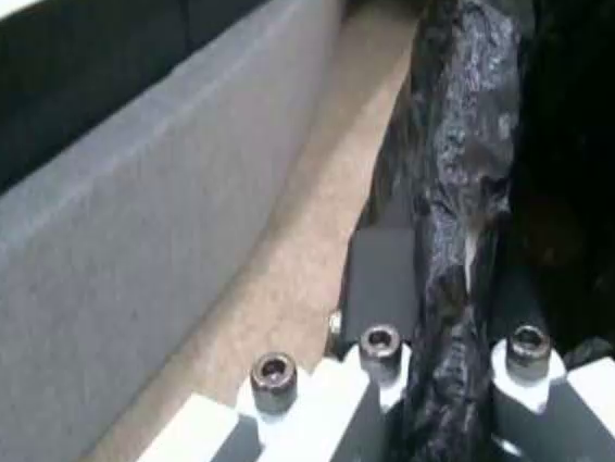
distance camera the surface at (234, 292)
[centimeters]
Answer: About 59.0 cm
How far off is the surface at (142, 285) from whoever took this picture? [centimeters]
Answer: About 47.6 cm
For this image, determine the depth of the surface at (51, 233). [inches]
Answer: About 15.2 in
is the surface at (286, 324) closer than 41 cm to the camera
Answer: No
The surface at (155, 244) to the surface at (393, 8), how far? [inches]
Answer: About 36.1 in
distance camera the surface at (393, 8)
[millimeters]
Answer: About 1234 mm
